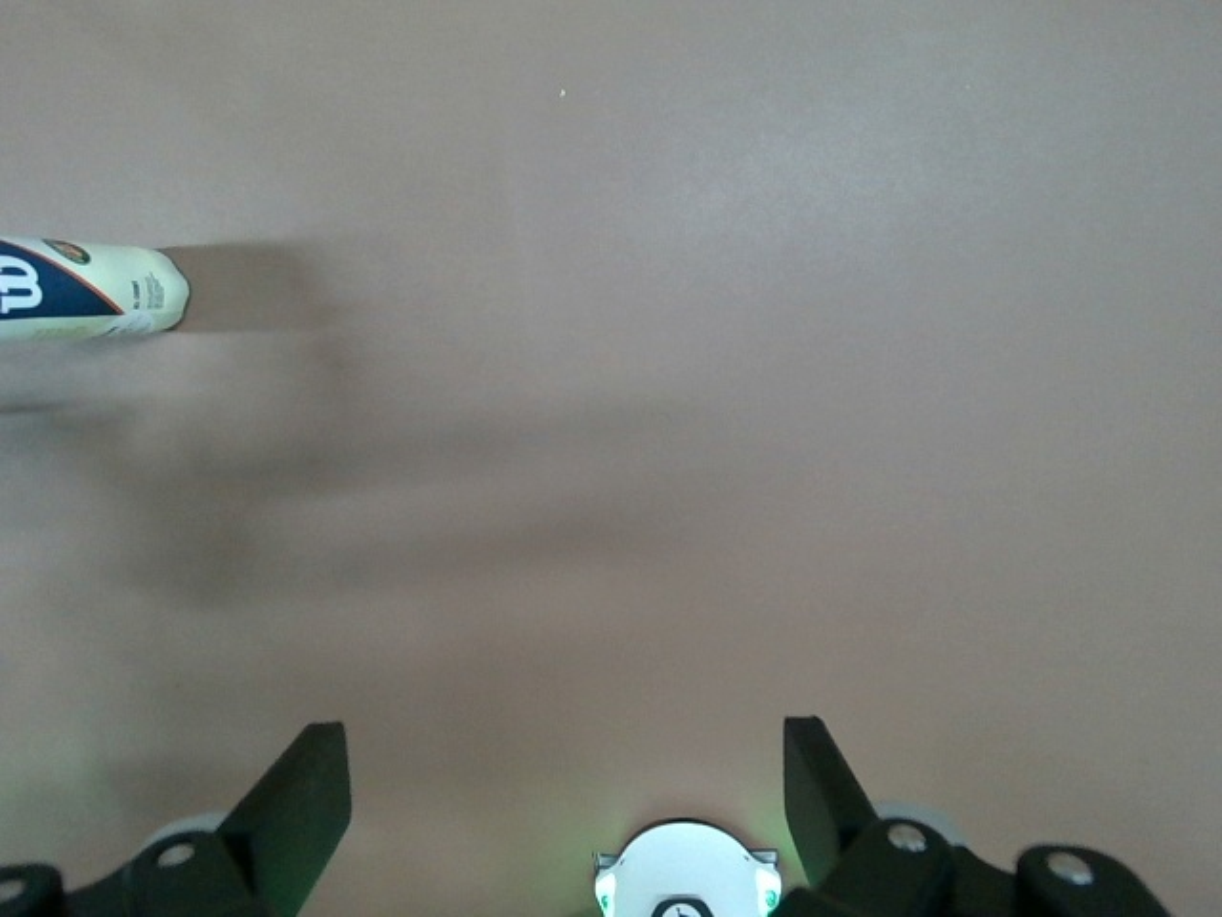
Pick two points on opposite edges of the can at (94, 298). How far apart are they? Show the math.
Physical span ≈ 6.7 cm
Edges: (94, 245), (94, 335)
Span in pixels = 335 − 245 = 90 px
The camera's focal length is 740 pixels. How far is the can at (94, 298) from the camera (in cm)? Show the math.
Distance = focal length × physical span ÷ span in pixels = 740 × 6.7 ÷ 90 = 55.1 cm
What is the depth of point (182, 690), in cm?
75.4
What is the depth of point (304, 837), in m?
0.127
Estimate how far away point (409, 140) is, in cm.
61.0
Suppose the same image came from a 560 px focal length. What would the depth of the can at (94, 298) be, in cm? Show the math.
Distance = focal length × physical span ÷ span in pixels = 560 × 6.7 ÷ 90 = 41.7 cm
